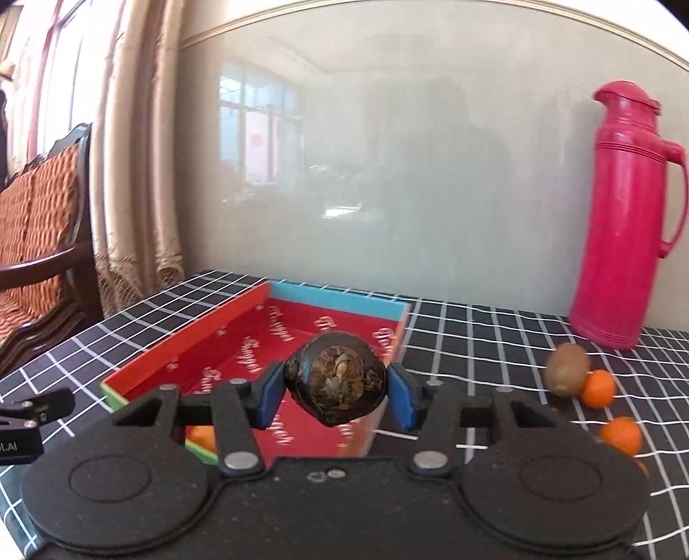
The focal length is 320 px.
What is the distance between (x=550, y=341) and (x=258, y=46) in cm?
71.3

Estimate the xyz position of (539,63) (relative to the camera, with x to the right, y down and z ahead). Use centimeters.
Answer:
(32.3, -36.6, 33.6)

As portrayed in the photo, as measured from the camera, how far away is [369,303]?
0.34 metres

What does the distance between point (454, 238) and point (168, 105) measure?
607 millimetres

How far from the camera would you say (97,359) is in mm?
286

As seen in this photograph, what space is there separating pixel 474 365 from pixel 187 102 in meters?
0.74

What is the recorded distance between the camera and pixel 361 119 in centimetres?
47.3

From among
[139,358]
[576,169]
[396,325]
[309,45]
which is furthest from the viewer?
[309,45]

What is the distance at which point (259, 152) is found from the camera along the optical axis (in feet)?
1.81

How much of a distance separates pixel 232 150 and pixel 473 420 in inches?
24.84

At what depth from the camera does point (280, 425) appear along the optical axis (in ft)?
0.76

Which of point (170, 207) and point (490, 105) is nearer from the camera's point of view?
point (490, 105)

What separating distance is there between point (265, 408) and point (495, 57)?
561 mm

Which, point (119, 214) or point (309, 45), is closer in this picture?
point (309, 45)

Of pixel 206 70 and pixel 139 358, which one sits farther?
pixel 206 70

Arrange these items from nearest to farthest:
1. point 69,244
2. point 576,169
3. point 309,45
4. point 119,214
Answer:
point 576,169 < point 309,45 < point 119,214 < point 69,244

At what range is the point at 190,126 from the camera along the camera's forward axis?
0.58 metres

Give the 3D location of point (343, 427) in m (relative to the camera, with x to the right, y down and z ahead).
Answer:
(0.005, 0.104, 0.232)

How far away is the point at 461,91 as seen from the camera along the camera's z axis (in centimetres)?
40.3

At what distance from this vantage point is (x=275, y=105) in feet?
1.68

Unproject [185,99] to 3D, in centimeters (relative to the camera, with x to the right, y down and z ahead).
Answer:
(-34.2, -43.4, 56.7)

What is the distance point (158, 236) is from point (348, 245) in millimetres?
398

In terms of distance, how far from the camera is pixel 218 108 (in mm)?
549
